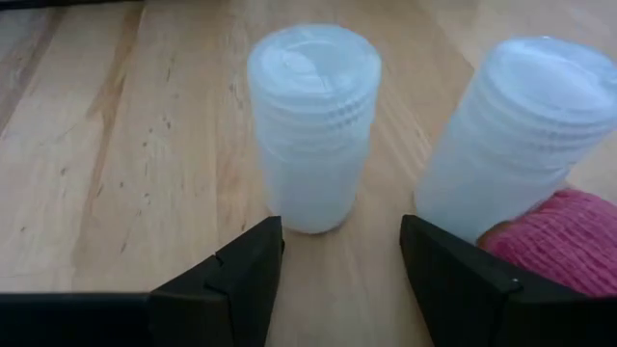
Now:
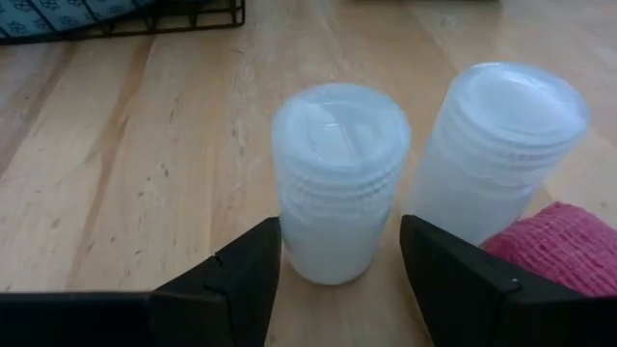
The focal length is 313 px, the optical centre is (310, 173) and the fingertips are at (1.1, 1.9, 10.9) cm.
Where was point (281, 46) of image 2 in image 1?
[272, 10]
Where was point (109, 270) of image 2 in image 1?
[120, 210]
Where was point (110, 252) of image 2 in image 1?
[119, 195]
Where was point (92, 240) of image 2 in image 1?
[101, 184]
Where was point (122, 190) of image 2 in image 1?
[126, 140]
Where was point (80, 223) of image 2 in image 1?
[88, 170]
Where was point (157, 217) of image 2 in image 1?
[163, 163]
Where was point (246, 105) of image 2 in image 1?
[241, 63]
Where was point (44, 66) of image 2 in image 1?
[33, 30]
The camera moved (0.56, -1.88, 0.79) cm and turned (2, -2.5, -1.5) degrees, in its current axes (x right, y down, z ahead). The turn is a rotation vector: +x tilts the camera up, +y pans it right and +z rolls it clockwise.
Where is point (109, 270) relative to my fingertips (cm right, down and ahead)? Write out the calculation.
Same point in image 1: (120, 210)
Lens distortion: small
With the camera's turn undone = (120, 210) rotated by (-2, 2.5, 1.5) degrees = (136, 215)
Parallax in y = 215 − 270 = -55 px
Pixels from centre = 215 − 173 = 42 px
Depth = (focal length × move down − pixels from centre × move ahead) ÷ parallax = (313 × (-1.88) − 42 × 0.79) ÷ (-55) = (-588.44 − 33.18) ÷ (-55) = -621.62 ÷ (-55) = 11.3 cm
Right of the camera = (x − centre x) × depth ÷ focal length = (109 − 310) × 11.3 ÷ 313 = -7.3 cm
Down from the camera = (y − centre y) × depth ÷ focal length = (270 − 173) × 11.3 ÷ 313 = 3.5 cm
From the fingertips = (right, down, depth) − fingertips = (-7.3, 3.5, 11.3) − (1.1, 1.9, 10.9) = (-8.4, 1.6, 0.4) cm
If I closed now, would that point be between the fingertips? no
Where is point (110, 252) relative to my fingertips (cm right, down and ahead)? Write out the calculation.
Same point in image 1: (119, 195)
Lens distortion: small
With the camera's turn undone = (119, 195) rotated by (-2, 2.5, 1.5) degrees = (136, 201)
Parallax in y = 201 − 252 = -51 px
Pixels from centre = 201 − 173 = 28 px
Depth = (focal length × move down − pixels from centre × move ahead) ÷ parallax = (313 × (-1.88) − 28 × 0.79) ÷ (-51) = (-588.44 − 22.12) ÷ (-51) = -610.56 ÷ (-51) = 12.0 cm
Right of the camera ≈ -7.8 cm
Down from the camera ≈ 3.1 cm
From the fingertips = (right, down, depth) − fingertips = (-7.8, 3.1, 12.0) − (1.1, 1.9, 10.9) = (-8.9, 1.2, 1.1) cm
If I closed now, would that point be between the fingertips? no
